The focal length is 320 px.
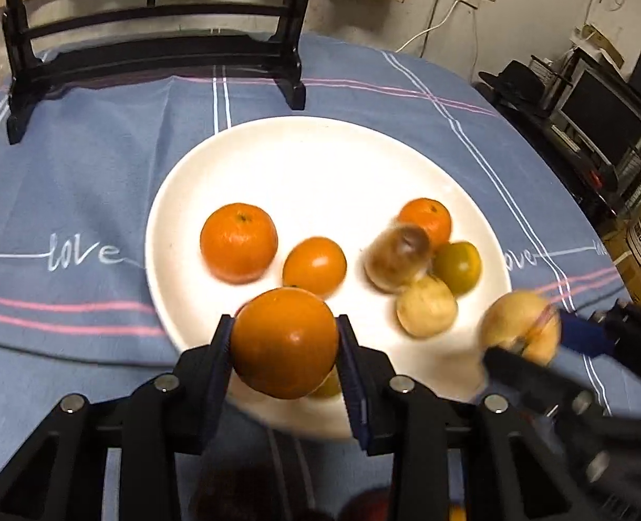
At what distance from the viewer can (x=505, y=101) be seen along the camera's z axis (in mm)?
1028

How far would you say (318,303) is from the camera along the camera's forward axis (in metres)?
0.109

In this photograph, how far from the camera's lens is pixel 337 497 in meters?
0.138

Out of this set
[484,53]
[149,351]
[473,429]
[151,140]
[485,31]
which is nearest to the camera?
[473,429]

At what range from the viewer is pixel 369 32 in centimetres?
89.5

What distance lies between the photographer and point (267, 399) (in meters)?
0.140

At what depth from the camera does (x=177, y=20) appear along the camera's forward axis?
2.281 feet

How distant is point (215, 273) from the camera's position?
7.07 inches

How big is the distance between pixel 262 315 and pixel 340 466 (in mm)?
111

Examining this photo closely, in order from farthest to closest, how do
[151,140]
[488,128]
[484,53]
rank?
[484,53] > [488,128] > [151,140]

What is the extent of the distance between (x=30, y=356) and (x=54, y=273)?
0.059 metres

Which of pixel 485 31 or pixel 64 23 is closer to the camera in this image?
pixel 64 23

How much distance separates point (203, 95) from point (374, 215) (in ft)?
0.779

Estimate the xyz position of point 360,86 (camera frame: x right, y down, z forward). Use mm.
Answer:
(60, -236, 396)

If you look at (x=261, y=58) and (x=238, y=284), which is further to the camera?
(x=261, y=58)

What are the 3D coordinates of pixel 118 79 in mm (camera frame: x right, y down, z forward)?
(-248, -226, 298)

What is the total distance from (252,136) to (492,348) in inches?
8.76

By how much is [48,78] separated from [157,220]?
298 mm

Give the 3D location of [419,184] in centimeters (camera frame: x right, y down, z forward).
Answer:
(9.0, -6.6, 27.6)

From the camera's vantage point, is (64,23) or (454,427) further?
(64,23)

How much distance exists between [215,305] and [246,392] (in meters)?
0.062

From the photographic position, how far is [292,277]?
0.591 feet

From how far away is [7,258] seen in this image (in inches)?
5.82
